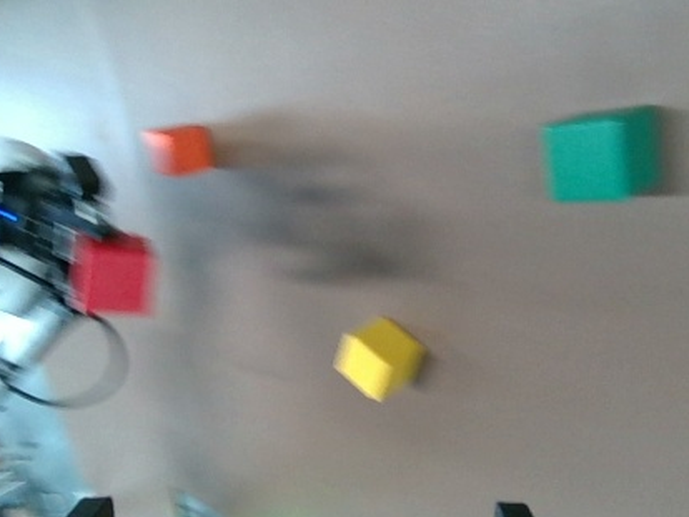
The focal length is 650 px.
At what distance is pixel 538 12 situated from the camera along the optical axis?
16.65 inches

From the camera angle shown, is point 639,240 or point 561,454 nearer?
point 639,240

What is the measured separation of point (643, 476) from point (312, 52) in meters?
0.442

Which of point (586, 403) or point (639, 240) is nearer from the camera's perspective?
point (639, 240)

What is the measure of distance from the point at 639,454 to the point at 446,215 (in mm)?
234

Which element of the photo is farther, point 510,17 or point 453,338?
point 453,338

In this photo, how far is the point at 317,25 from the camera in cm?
56.5

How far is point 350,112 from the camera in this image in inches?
22.37

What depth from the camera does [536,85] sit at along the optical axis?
1.440 ft

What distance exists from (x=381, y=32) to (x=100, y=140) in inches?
22.02

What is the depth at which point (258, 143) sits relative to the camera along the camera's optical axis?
2.213 feet

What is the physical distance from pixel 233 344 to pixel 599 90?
575mm

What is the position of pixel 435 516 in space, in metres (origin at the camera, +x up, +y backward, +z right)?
(-0.268, -0.656, 0.094)

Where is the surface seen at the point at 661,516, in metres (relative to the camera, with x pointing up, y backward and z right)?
(-0.193, -0.469, 0.238)

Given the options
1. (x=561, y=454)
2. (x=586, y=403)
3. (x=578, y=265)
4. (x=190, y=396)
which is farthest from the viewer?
(x=190, y=396)

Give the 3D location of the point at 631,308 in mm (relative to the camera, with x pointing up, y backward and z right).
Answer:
(-34, -438, 198)

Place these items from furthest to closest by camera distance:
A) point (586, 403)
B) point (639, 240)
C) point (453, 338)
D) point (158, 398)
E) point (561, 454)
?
point (158, 398)
point (453, 338)
point (561, 454)
point (586, 403)
point (639, 240)

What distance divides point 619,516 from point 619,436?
0.074m

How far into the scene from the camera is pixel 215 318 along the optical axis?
0.853 m

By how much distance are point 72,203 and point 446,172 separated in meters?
0.309

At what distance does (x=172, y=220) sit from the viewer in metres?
0.853

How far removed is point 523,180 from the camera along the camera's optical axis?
0.468 m

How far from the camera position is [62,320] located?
60.5cm
